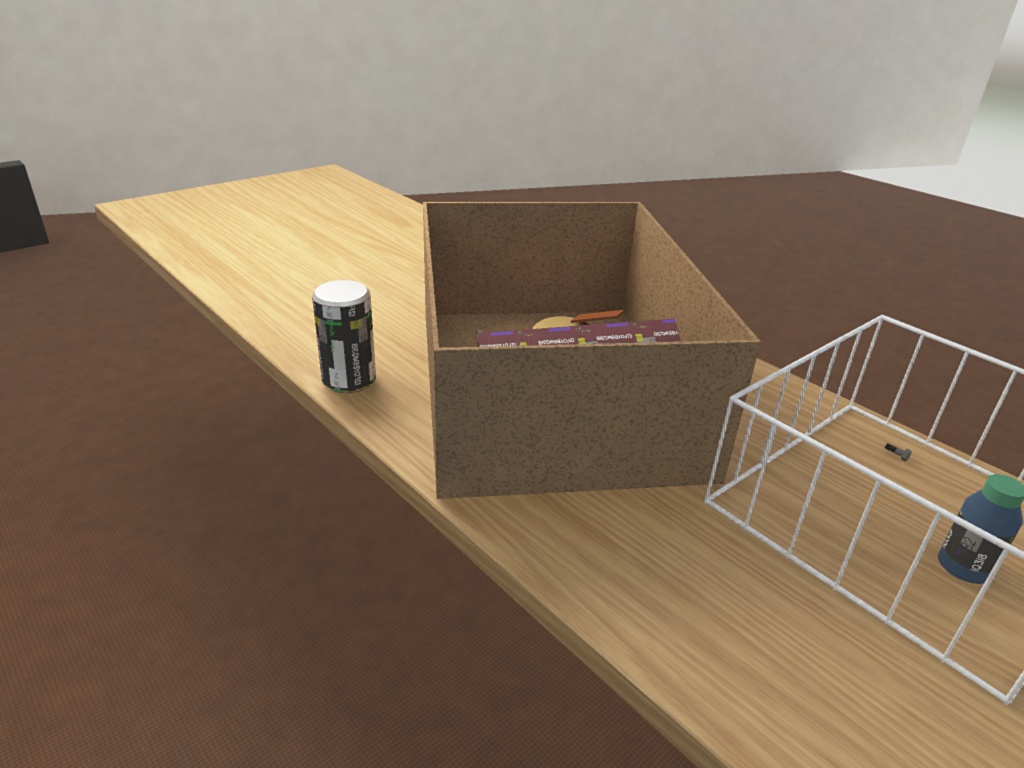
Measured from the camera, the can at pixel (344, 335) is 817 mm away.
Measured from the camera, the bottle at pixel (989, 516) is 614 mm away.
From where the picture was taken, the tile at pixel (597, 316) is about 937 mm away.
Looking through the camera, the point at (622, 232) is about 1009 mm away.
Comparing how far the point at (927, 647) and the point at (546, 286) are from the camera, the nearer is the point at (927, 647).
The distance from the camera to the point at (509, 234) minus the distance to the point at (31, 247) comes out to -2216 mm.
